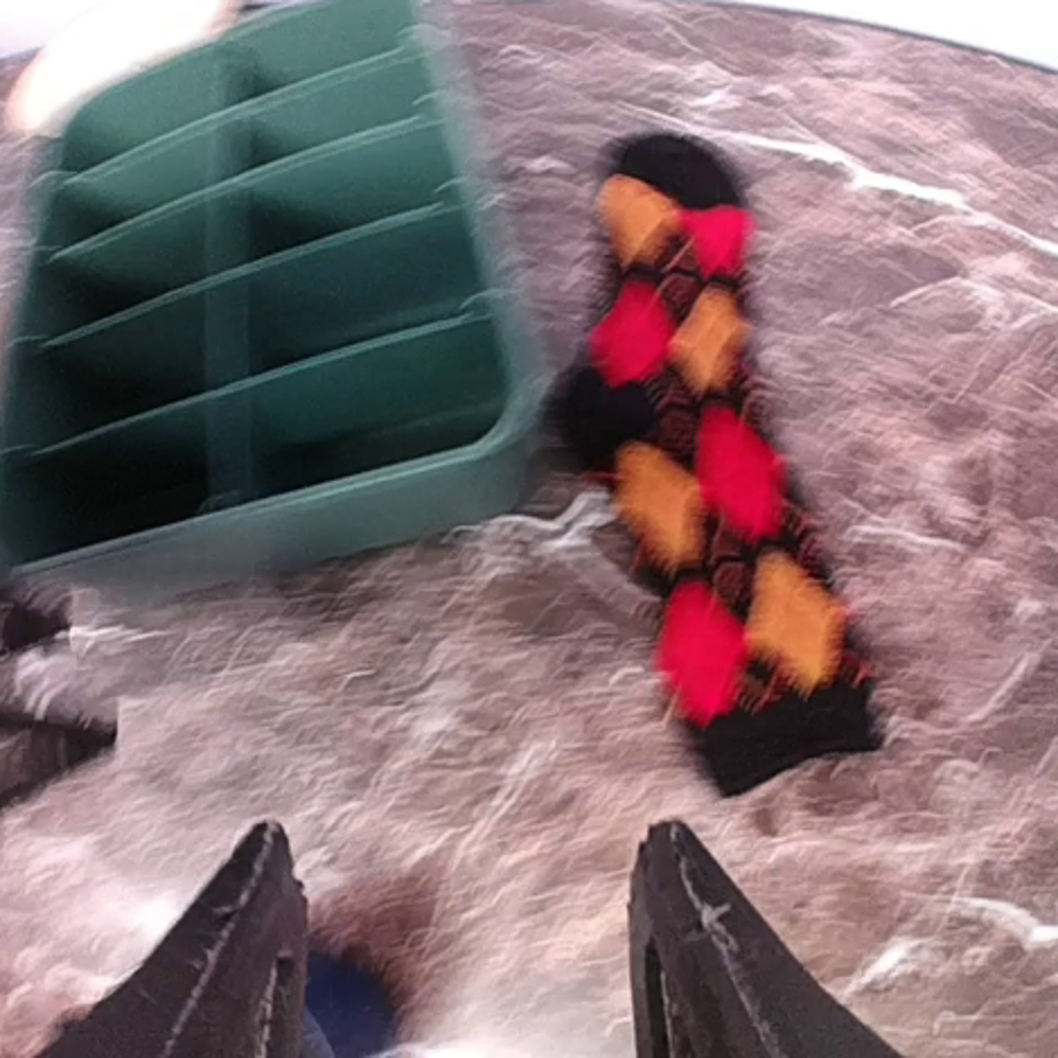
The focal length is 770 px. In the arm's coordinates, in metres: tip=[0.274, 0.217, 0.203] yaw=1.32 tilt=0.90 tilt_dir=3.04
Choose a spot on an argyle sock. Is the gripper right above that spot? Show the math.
Argyle sock: at (761, 662)
Where the gripper would land: (563, 871)
Error right in the image ~ 0.078 m
Error up in the image ~ 0.073 m
Image right, in the arm's axes = (cos(yaw), sin(yaw)) = (cos(1.32), sin(1.32)) = (0.248, 0.969)
Image up, in the arm's axes = (-sin(yaw), cos(yaw)) = (-0.969, 0.248)
Move = error right * image right + error up * image up = 0.078 * (0.248, 0.969) + 0.073 * (-0.969, 0.248) = (-0.051, 0.094) m
New position = tip + move = (0.274, 0.217) + (-0.051, 0.094) = (0.223, 0.311) m
Length of the move = sqrt((-0.051)**2 + 0.094**2) = 0.107 m
Lined up (within 0.02 m)? 0.107 >= 0.02, so no
